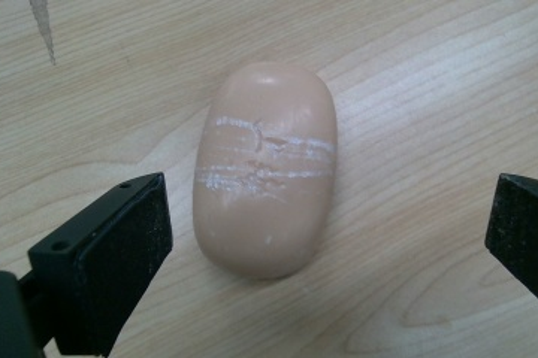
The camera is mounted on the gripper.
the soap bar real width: 5.6 cm
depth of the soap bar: 12.6 cm
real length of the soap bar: 9.1 cm
